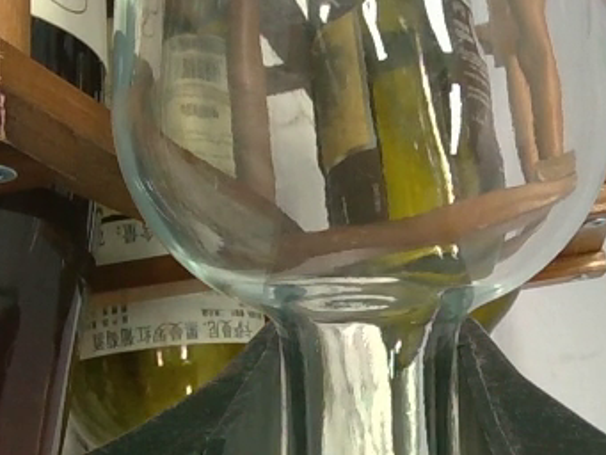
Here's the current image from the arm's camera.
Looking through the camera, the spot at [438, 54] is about 9.5 cm away.
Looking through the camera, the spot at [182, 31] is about 10.6 cm away.
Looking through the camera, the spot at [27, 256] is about 17.5 cm away.
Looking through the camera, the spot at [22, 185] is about 12.8 cm away.
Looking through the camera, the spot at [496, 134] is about 9.8 cm away.
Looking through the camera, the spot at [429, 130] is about 9.6 cm away.
